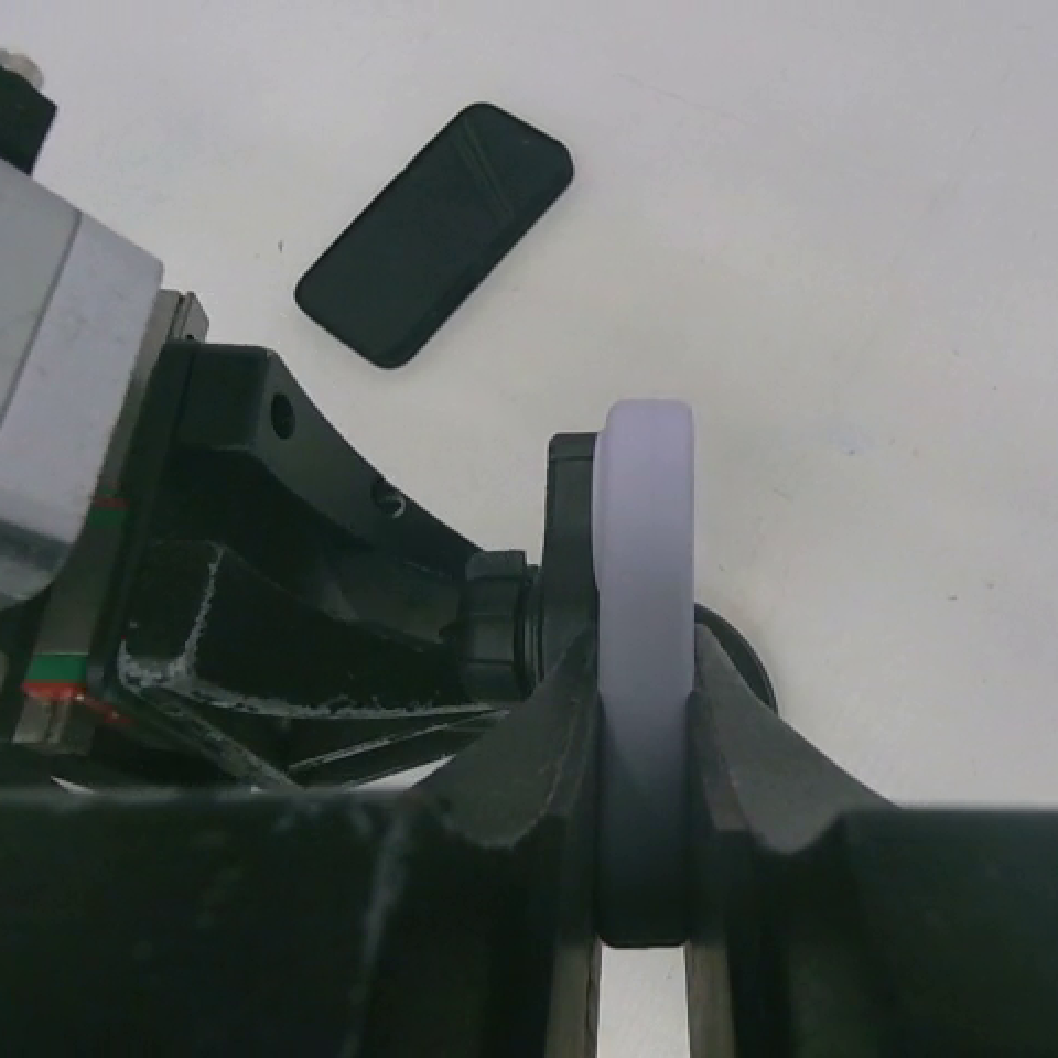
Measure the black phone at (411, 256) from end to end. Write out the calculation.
Real size ≈ 15.1 cm
Edge pixels: (337, 339), (530, 126)
Size in pixels = sqrt((530 - 337)^2 + (339 - 126)^2) = 287 px
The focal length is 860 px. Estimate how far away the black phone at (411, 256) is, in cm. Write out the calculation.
Depth = focal length * real size / size in pixels = 860 * 15.1 / 287 = 45.2 cm
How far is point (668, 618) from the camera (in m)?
0.103
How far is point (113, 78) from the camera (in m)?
0.510
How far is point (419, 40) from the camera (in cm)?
49.1
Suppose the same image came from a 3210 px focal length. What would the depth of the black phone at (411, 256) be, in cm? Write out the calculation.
Depth = focal length * real size / size in pixels = 3210 * 15.1 / 287 = 168.9 cm
